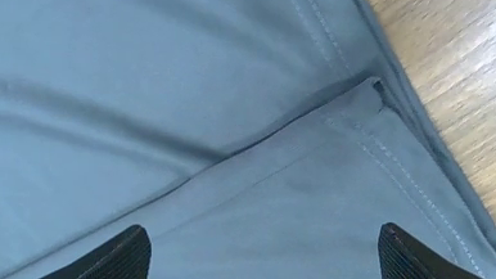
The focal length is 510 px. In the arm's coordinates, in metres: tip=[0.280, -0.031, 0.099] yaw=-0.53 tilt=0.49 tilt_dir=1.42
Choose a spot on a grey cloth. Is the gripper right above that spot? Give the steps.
Grey cloth: at (113, 43)
Going straight down, the gripper lands at: (304, 136)
Offset right in the image ≈ -0.086 m
Offset up in the image ≈ 0.039 m
Image right, in the arm's axes = (cos(yaw), sin(yaw)) = (cos(-0.53), sin(-0.53)) = (0.863, -0.506)
Image up, in the arm's axes = (-sin(yaw), cos(yaw)) = (0.506, 0.863)
Move = offset right · image right + offset up · image up = -0.086 · (0.863, -0.506) + 0.039 · (0.506, 0.863) = (-0.054, 0.077) m
New position = tip + move = (0.280, -0.031) + (-0.054, 0.077) = (0.226, 0.046) m
Length of the move = √((-0.054)² + 0.077²) = 0.094 m
Lined up (within 0.02 m)? 0.094 ≥ 0.02, so no
